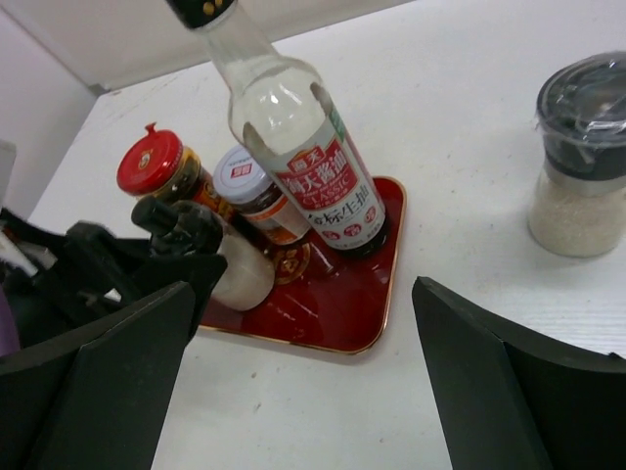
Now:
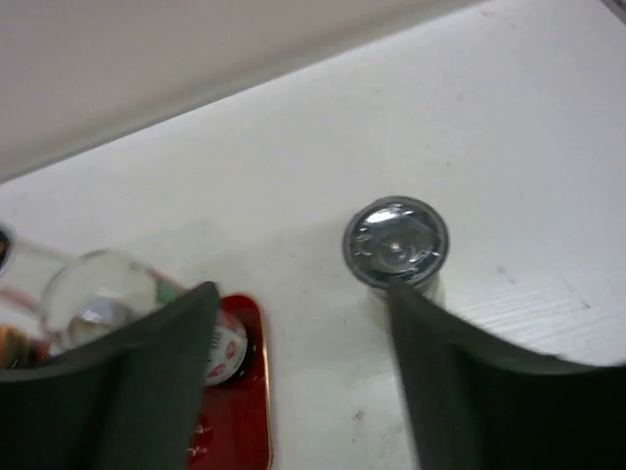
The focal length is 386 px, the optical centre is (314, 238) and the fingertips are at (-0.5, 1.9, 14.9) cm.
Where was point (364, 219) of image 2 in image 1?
[574, 73]
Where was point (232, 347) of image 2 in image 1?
[372, 212]
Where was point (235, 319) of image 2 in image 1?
[380, 196]
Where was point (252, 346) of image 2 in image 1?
[384, 235]
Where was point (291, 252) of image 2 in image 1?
[450, 151]
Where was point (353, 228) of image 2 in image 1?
[558, 78]
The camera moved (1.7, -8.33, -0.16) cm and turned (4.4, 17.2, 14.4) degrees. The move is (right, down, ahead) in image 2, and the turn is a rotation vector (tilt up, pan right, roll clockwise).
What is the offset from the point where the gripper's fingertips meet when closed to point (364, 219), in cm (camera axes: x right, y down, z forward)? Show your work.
Match in image 1: (574, 73)
Lens distortion: small
Without the rotation = (574, 73) rotated by (-4.4, -17.2, -14.4) degrees = (390, 87)
Disparity in y = 87 − 219 = -132 px
Pixels from centre = 87 − 238 = -151 px
Depth = (focal length × move down − pixels from centre × move ahead) ÷ disparity = (386 × (-8.33) − (-151) × (-0.16)) ÷ (-132) = (-3215.38 − 24.16) ÷ (-132) = -3239.54 ÷ (-132) = 24.5 cm
Right of the camera = (x − centre x) × depth ÷ focal length = (364 − 314) × 24.5 ÷ 386 = 3.2 cm
Down from the camera = (y − centre y) × depth ÷ focal length = (219 − 238) × 24.5 ÷ 386 = -1.2 cm
From the fingertips = (right, down, depth) − fingertips = (3.2, -1.2, 24.5) − (-0.5, 1.9, 14.9) = (3.7, -3.1, 9.6) cm
If I closed now, would that point be between the fingertips? no
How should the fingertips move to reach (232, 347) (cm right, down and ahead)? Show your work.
Match in image 1: (372, 212)
Lens distortion: small
Without the rotation = (372, 212) rotated by (-4.4, -17.2, -14.4) degrees = (252, 243)
Disparity in y = 243 − 347 = -104 px
Pixels from centre = 243 − 238 = 5 px
Depth = (focal length × move down − pixels from centre × move ahead) ÷ disparity = (386 × (-8.33) − 5 × (-0.16)) ÷ (-104) = (-3215.38 − (-0.8)) ÷ (-104) = -3214.58 ÷ (-104) = 30.9 cm
Right of the camera = (x − centre x) × depth ÷ focal length = (232 − 314) × 30.9 ÷ 386 = -6.6 cm
Down from the camera = (y − centre y) × depth ÷ focal length = (347 − 238) × 30.9 ÷ 386 = 8.7 cm
From the fingertips = (right, down, depth) − fingertips = (-6.6, 8.7, 30.9) − (-0.5, 1.9, 14.9) = (-6.1, 6.8, 16.0) cm
If I closed now, would that point be between the fingertips? no
